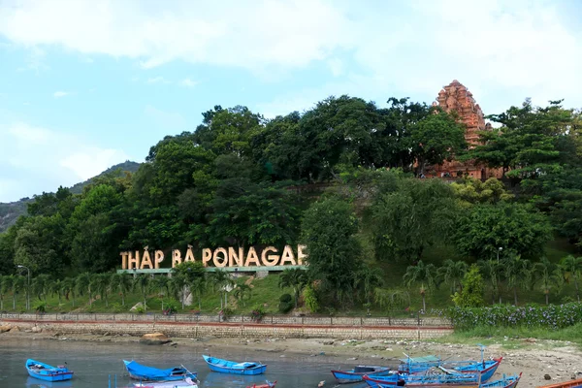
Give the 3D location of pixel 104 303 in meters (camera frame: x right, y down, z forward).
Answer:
(-21.19, 12.38, 72.12)

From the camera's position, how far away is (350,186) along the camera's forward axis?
7581 centimetres

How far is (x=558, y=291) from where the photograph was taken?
176 ft

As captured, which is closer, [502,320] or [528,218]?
[502,320]

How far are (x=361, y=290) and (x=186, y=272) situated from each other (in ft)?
67.2

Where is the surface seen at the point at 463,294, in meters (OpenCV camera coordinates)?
(14.44, 8.42, 53.31)

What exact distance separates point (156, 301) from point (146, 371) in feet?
91.8

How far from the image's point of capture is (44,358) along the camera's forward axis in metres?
51.8

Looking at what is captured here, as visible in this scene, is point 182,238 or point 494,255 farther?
point 182,238

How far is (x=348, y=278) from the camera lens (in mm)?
56812

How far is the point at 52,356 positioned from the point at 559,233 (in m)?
52.7

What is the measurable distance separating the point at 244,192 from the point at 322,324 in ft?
87.1

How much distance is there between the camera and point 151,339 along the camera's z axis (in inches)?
2291

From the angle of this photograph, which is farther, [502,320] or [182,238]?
[182,238]

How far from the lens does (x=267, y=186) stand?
257 ft

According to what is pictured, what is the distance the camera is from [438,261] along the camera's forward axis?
66.4m

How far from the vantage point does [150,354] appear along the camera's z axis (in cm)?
5203

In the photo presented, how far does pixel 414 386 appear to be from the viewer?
3600cm

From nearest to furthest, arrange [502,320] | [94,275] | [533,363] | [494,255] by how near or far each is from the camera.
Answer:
[533,363] < [502,320] < [494,255] < [94,275]

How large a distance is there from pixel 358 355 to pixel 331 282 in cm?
1020

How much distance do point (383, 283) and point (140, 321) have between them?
24237 millimetres

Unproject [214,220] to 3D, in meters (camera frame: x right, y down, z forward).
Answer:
(-8.89, 3.12, 74.25)

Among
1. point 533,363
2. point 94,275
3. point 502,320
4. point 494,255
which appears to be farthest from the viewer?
point 94,275
